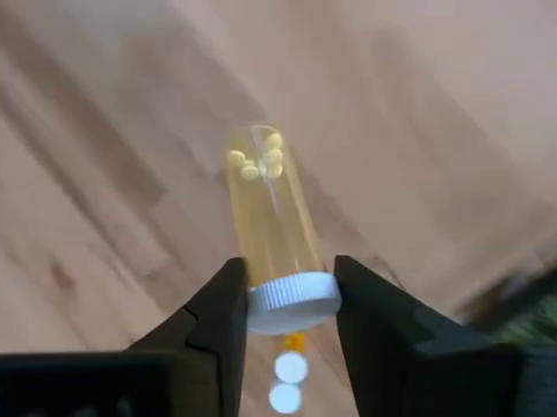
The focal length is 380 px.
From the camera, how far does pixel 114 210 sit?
36.8 cm

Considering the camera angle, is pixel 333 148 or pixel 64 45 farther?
pixel 64 45

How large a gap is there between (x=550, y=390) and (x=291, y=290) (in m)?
0.057

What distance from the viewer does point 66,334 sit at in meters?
0.386

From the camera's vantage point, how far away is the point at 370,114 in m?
0.199

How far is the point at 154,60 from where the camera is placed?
0.350 m

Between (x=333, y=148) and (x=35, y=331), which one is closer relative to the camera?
(x=333, y=148)

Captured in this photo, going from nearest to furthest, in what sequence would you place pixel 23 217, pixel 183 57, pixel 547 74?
1. pixel 547 74
2. pixel 183 57
3. pixel 23 217

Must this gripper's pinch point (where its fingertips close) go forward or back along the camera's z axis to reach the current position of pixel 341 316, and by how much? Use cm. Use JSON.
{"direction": "back", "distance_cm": 1.8}

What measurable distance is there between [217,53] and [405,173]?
11.9 cm

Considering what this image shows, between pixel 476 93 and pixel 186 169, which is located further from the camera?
pixel 186 169

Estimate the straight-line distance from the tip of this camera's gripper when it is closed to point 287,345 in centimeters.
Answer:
28.1

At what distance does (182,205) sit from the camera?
1.187 ft

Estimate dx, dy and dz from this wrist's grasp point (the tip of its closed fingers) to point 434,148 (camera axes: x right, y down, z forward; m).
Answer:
(0.076, -0.049, 0.089)

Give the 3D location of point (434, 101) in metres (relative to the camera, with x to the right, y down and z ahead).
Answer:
(0.079, -0.055, 0.196)

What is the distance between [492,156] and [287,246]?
0.149 m

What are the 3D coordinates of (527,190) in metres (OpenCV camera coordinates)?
(0.126, -0.009, 0.198)

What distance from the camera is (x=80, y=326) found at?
38.4 centimetres

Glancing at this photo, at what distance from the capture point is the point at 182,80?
0.350m

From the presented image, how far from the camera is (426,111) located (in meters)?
0.197

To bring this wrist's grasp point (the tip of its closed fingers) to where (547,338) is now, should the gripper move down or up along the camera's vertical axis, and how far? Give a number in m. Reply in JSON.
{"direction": "down", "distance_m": 0.066}

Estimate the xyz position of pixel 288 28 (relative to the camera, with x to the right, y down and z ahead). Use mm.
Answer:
(5, -95, 197)

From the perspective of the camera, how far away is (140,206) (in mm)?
365

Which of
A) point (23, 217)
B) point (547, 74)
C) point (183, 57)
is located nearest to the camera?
point (547, 74)

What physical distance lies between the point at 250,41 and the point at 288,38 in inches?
0.80
